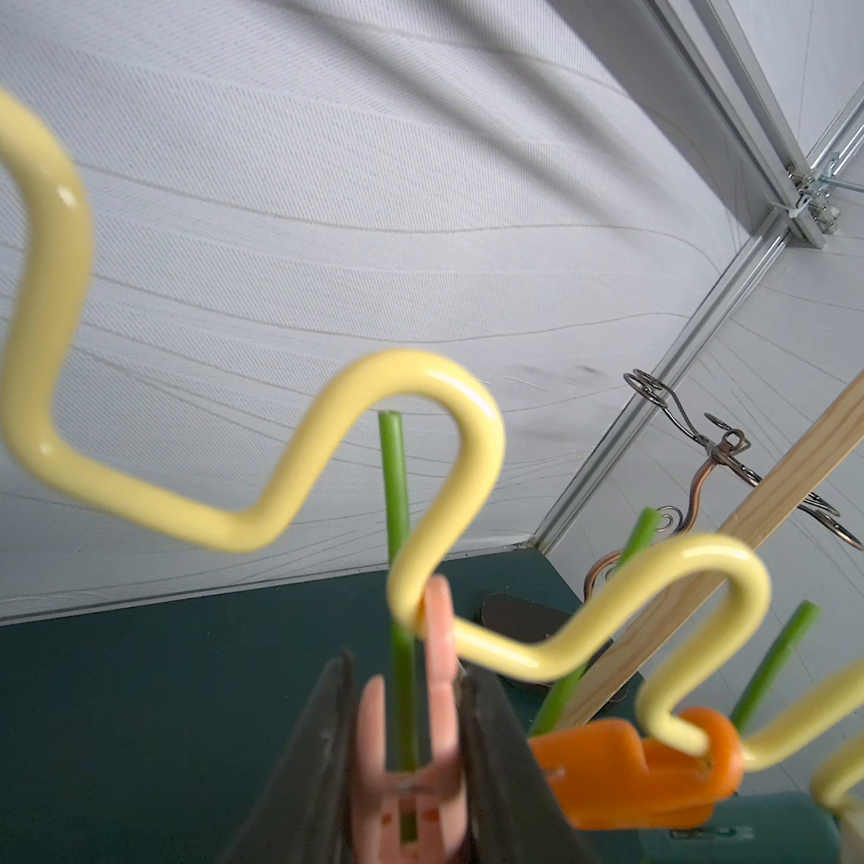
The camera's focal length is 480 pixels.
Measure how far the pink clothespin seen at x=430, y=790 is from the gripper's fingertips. approx. 24 millimetres
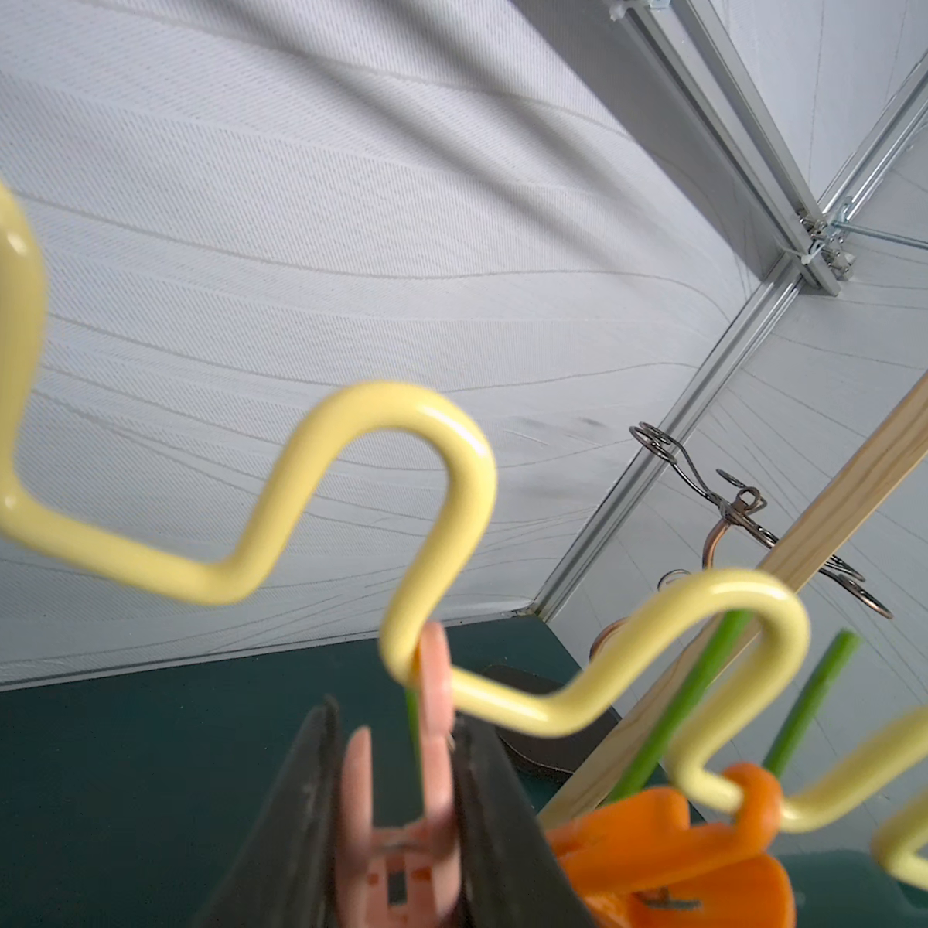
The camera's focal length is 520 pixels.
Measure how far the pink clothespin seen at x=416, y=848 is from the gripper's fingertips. approx. 27 millimetres
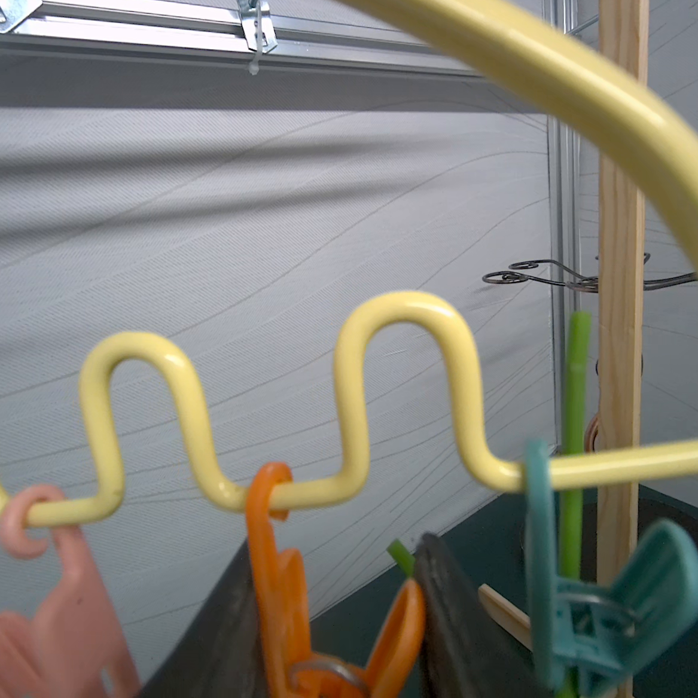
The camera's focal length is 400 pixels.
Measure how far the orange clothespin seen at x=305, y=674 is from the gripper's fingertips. approx. 22 millimetres
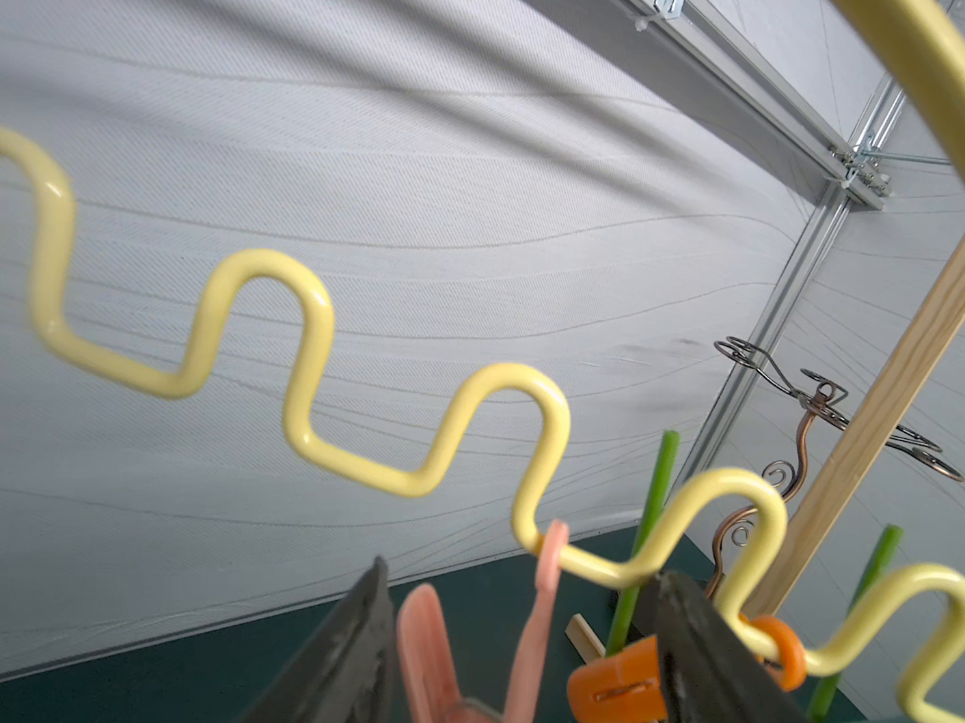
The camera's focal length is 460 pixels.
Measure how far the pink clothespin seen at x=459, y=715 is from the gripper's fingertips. approx. 26 millimetres
